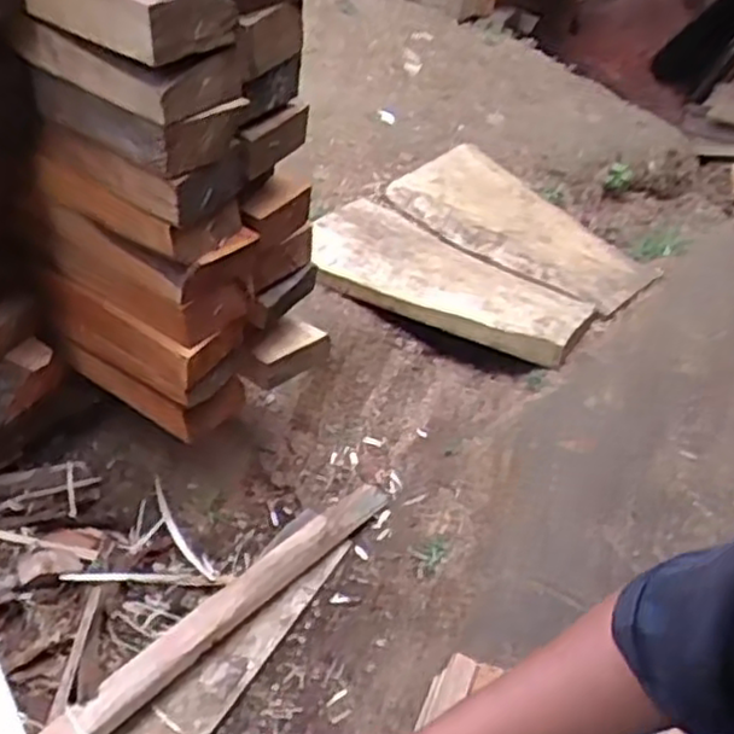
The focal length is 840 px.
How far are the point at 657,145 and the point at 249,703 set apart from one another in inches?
72.60

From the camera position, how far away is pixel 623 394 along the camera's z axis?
5.136 ft

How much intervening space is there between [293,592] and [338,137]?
129.2 centimetres

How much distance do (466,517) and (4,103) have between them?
91.8cm

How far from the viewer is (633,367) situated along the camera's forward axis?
5.319ft

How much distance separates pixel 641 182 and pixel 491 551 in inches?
52.13

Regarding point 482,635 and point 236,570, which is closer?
point 482,635

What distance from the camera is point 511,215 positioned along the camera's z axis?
6.424 feet

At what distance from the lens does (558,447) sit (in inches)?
57.33

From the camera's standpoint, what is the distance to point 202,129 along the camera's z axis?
2.981 feet

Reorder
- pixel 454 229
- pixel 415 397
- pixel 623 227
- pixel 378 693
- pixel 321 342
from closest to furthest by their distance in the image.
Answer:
pixel 378 693, pixel 321 342, pixel 415 397, pixel 454 229, pixel 623 227

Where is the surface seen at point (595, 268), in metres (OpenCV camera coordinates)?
(0.498, -0.214, 1.818)

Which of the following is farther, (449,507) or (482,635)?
(449,507)

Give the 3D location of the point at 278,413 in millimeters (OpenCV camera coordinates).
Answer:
(-159, 83, 1505)

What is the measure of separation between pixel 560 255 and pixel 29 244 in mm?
1144

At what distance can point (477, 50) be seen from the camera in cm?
240.1

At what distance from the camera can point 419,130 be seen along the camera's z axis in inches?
86.53

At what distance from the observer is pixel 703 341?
1701 mm

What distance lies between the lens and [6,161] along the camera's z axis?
1002 mm

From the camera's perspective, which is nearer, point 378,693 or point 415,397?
point 378,693

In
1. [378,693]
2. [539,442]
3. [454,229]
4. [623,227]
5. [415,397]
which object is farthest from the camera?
[623,227]

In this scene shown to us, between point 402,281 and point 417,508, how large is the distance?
49.3 centimetres

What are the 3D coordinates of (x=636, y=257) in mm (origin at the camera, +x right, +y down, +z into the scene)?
(612, -248, 1895)
